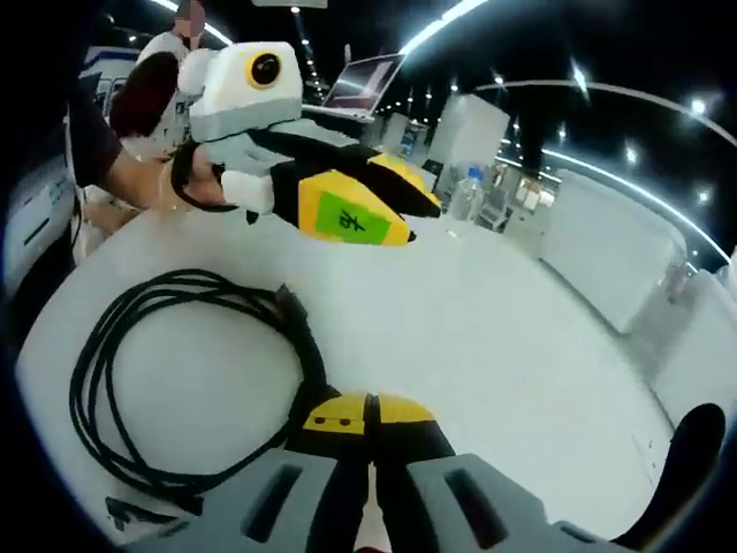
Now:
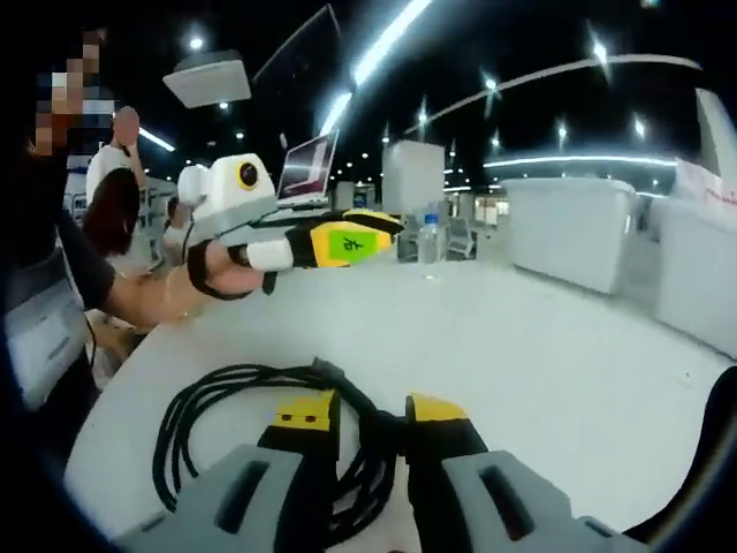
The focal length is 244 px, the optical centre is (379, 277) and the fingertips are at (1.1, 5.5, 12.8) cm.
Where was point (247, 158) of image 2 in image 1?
[273, 48]
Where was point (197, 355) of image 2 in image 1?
[168, 251]
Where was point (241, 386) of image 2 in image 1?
[190, 297]
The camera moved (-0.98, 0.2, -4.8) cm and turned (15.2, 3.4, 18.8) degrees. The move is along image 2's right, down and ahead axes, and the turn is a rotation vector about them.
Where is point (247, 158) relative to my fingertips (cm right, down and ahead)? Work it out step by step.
Same point in image 1: (273, 48)
Lens distortion: too large to triangulate
Depth ≈ 17.4 cm
Right of the camera ≈ -11.7 cm
Down from the camera ≈ -10.5 cm
From the fingertips = (right, down, depth) - fingertips = (-11.7, -10.5, 17.4) - (1.1, 5.5, 12.8) = (-12.8, -16.0, 4.6) cm
Would the fingertips close on that exact spot? no
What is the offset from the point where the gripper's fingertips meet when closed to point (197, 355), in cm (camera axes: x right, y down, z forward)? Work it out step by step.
Same point in image 1: (168, 251)
Lens distortion: too large to triangulate
Depth ≈ 19.4 cm
Right of the camera ≈ -19.1 cm
Down from the camera ≈ 8.2 cm
From the fingertips = (right, down, depth) - fingertips = (-19.1, 8.2, 19.4) - (1.1, 5.5, 12.8) = (-20.2, 2.7, 6.6) cm
Would the fingertips close on that exact spot? no
